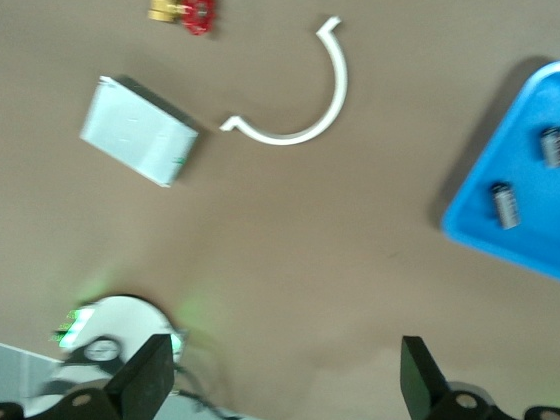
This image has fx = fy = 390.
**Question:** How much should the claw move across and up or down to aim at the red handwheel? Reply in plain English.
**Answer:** 11.7cm left and 27.1cm up, then it's aligned.

